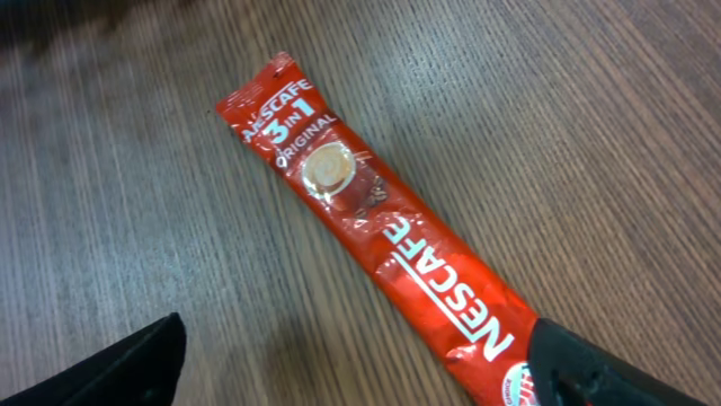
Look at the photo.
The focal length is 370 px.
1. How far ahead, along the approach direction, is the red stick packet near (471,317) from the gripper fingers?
11mm
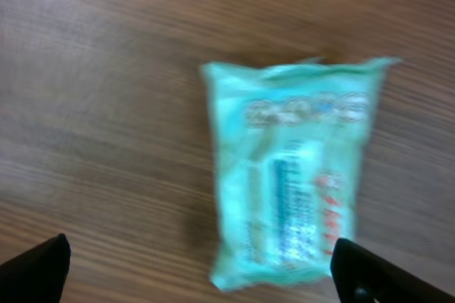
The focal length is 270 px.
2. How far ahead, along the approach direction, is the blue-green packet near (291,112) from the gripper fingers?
68mm
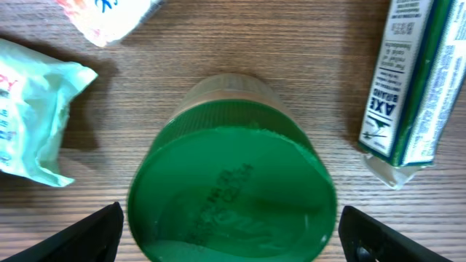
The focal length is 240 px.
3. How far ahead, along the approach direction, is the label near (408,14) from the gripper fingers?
51mm
